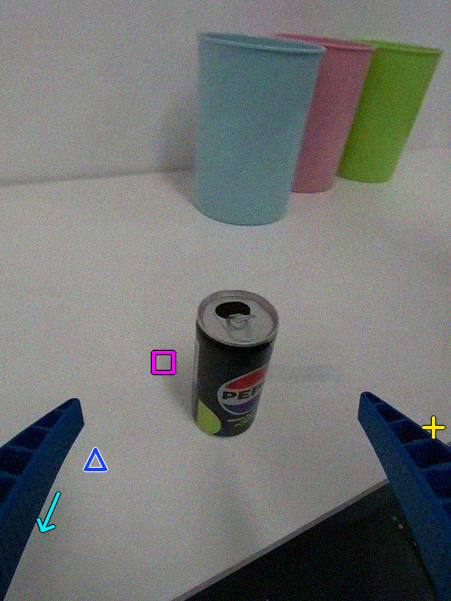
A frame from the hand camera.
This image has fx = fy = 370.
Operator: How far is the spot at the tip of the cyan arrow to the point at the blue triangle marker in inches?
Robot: About 2.0 in
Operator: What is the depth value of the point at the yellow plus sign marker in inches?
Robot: About 11.8 in
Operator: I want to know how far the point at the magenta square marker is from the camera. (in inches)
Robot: About 13.1 in
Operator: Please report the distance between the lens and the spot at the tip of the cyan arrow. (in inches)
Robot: About 8.8 in
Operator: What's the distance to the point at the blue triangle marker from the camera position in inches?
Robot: About 10.2 in
